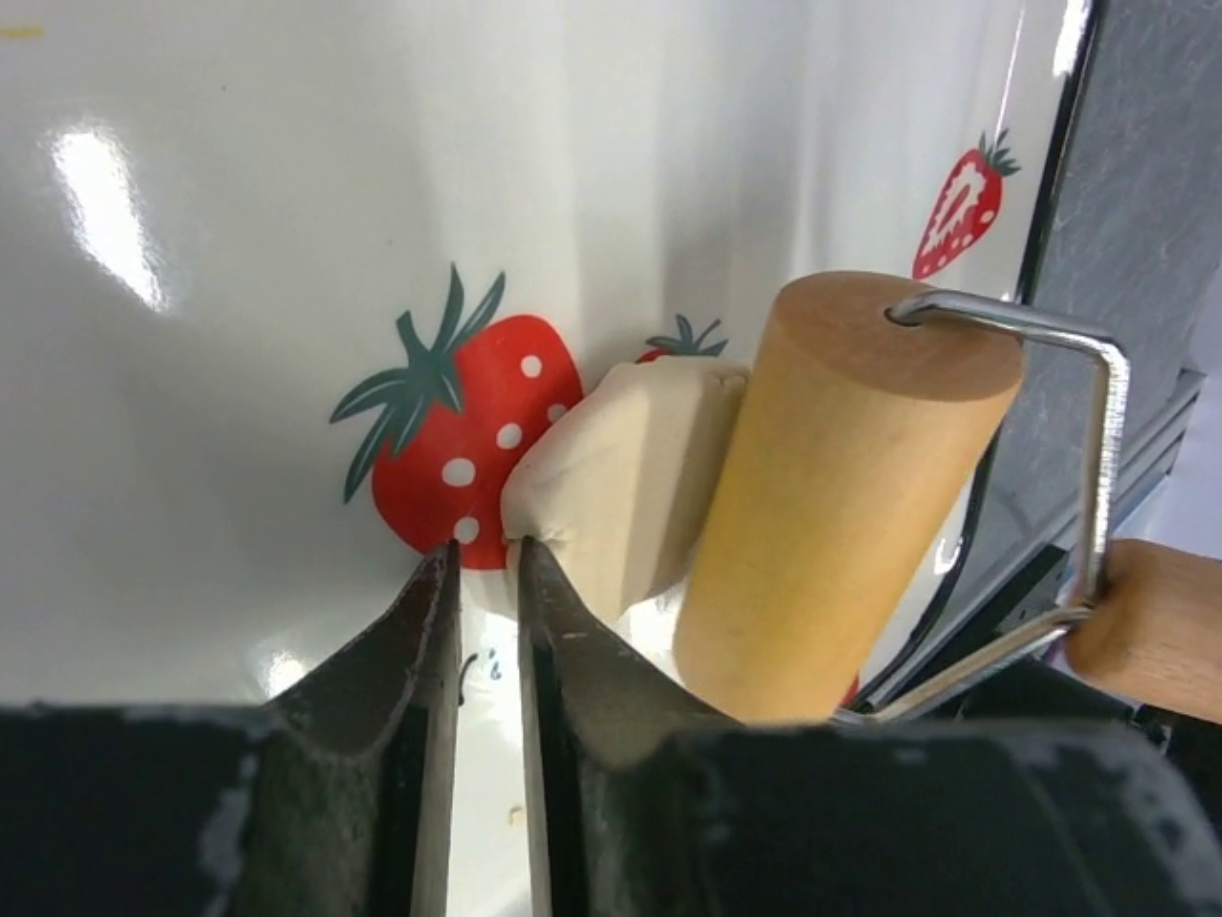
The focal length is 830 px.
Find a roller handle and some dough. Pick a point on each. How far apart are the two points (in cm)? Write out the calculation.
Roller handle: pixel (1180, 644), depth ≈ 14.1 cm
Dough: pixel (608, 491), depth ≈ 15.5 cm
Gap across the image ≈ 10.1 cm
Depth gap = 15.5 - 14.1 = 1.4 cm
Distance = √(gap across the image² + depth gap²) = √(10.1² + 1.4²) = 10.2 cm
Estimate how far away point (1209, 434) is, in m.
0.542
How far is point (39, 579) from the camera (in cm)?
10.8
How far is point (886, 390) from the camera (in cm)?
12.3
